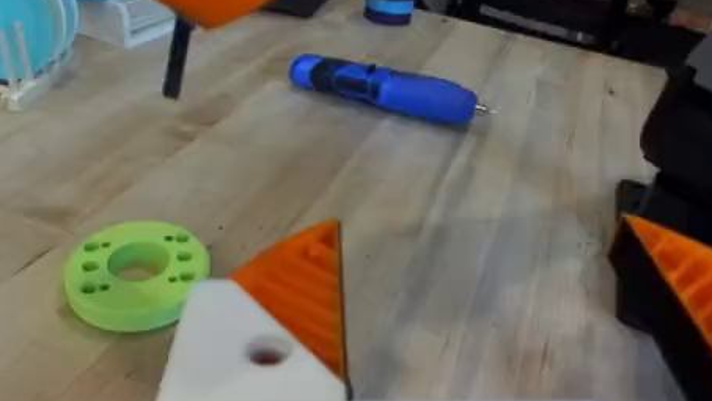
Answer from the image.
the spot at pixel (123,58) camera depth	66 centimeters
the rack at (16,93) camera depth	54 centimeters
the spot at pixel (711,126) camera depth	39 centimeters
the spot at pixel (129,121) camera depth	55 centimeters
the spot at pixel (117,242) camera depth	38 centimeters
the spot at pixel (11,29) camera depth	54 centimeters
